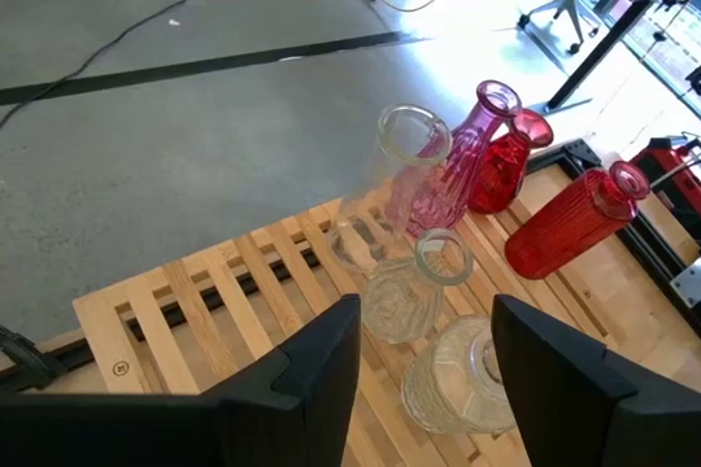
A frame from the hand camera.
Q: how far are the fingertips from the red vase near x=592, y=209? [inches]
Approx. 11.1 inches
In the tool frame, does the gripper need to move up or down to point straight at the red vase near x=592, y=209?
Down
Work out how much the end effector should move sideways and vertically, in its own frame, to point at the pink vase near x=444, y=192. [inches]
1.5 inches right; 1.2 inches down
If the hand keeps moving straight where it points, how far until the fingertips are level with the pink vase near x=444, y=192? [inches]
Approx. 9.8 inches
